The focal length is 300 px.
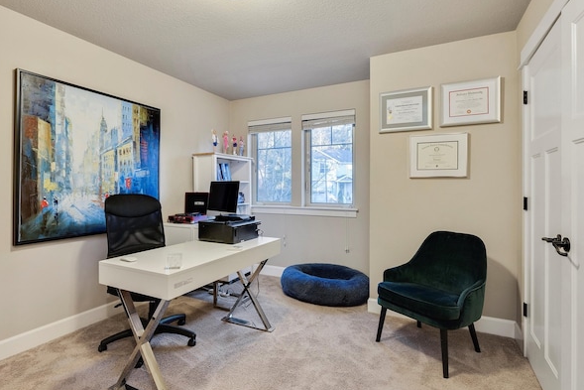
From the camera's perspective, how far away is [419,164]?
9.18 feet

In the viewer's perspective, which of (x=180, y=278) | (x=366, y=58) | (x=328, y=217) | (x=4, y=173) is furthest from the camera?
(x=328, y=217)

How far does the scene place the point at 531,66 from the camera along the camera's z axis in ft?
6.99

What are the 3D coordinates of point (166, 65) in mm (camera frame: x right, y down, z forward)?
(-1333, -1362, 3146)

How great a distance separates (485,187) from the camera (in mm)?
2618

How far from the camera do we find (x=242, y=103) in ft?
14.4

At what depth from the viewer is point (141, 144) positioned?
9.98ft

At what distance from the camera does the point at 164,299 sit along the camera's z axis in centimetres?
156

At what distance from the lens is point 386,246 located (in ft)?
9.72

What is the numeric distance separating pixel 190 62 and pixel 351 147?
6.78 ft

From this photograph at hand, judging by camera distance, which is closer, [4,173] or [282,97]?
[4,173]

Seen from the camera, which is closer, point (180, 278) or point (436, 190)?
point (180, 278)

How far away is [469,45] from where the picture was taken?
2655mm

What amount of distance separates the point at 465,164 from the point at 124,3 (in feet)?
9.59

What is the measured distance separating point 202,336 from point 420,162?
7.89ft

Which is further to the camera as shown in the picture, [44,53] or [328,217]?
[328,217]

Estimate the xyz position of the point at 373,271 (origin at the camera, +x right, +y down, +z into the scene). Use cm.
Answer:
(80, 75, 303)

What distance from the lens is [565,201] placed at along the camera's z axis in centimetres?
151

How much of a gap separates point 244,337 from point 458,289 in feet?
5.70

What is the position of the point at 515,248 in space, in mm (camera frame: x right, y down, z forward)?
(1813, 435, 2533)

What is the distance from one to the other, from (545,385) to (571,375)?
0.51 m

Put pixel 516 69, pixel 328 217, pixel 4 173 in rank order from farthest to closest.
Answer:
pixel 328 217 > pixel 516 69 > pixel 4 173

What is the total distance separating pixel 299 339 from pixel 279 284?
1.38 m
